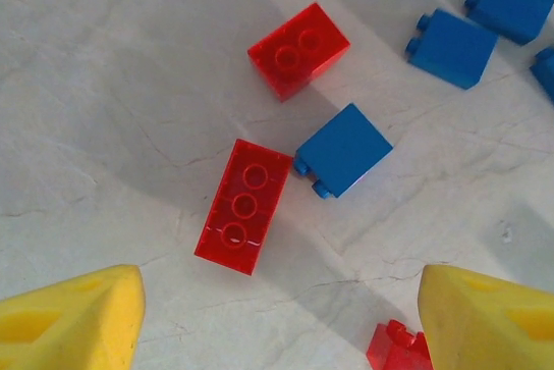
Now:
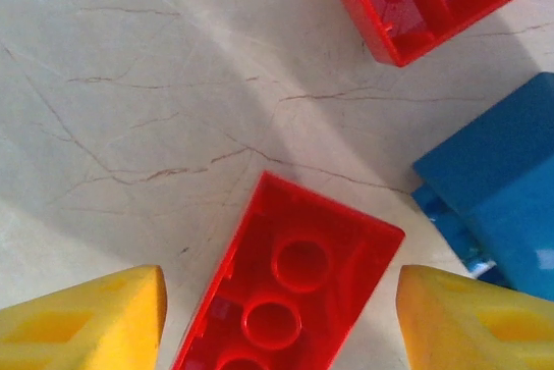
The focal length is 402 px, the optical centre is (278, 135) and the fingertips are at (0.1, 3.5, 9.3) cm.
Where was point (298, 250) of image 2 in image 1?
[253, 172]
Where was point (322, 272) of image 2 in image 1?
[263, 180]
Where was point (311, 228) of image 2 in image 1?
[257, 161]
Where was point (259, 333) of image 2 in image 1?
[239, 212]
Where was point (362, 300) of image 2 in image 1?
[279, 189]
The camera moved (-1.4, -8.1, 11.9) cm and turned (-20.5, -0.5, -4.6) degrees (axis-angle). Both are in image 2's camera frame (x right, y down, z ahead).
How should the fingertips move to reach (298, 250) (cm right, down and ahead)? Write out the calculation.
Same point in image 1: (253, 172)
Lens distortion: small
Without the rotation = (253, 172) rotated by (20.5, 0.5, 4.6) degrees = (259, 24)
Disparity in y = 24 - 250 = -226 px
Pixels from centre = 24 - 135 = -111 px
Depth = (focal length * move down - pixels from centre * move ahead) / disparity = (402 * (-8.1) - (-111) * 11.9) / (-226) = (-3256.2 - (-1320.9)) / (-226) = -1935.3 / (-226) = 8.6 cm
Right of the camera = (x - centre x) * depth / focal length = (298 - 278) * 8.6 / 402 = 0.4 cm
Down from the camera = (y - centre y) * depth / focal length = (250 - 135) * 8.6 / 402 = 2.5 cm
Offset = (right, down, depth) - fingertips = (0.4, 2.5, 8.6) - (0.1, 3.5, 9.3) = (0.3, -1.0, -0.7) cm
Between the fingers? maybe
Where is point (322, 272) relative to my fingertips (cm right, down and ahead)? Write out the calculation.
Same point in image 1: (263, 180)
Lens distortion: small
Without the rotation = (263, 180) rotated by (20.5, 0.5, 4.6) degrees = (268, 33)
Disparity in y = 33 - 272 = -239 px
Pixels from centre = 33 - 135 = -102 px
Depth = (focal length * move down - pixels from centre * move ahead) / disparity = (402 * (-8.1) - (-102) * 11.9) / (-239) = (-3256.2 - (-1213.8)) / (-239) = -2042.4 / (-239) = 8.5 cm
Right of the camera = (x - centre x) * depth / focal length = (322 - 278) * 8.5 / 402 = 0.9 cm
Down from the camera = (y - centre y) * depth / focal length = (272 - 135) * 8.5 / 402 = 2.9 cm
Offset = (right, down, depth) - fingertips = (0.9, 2.9, 8.5) - (0.1, 3.5, 9.3) = (0.8, -0.6, -0.8) cm
Between the fingers? yes
